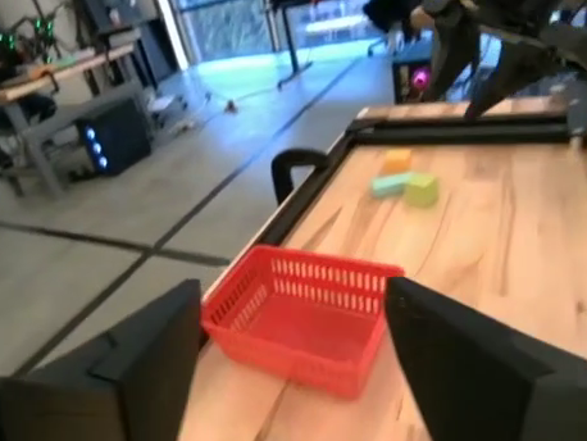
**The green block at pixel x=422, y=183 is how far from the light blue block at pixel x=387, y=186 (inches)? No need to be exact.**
2

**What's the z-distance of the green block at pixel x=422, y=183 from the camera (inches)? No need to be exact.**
20

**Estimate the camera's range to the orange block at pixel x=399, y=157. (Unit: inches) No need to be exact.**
23

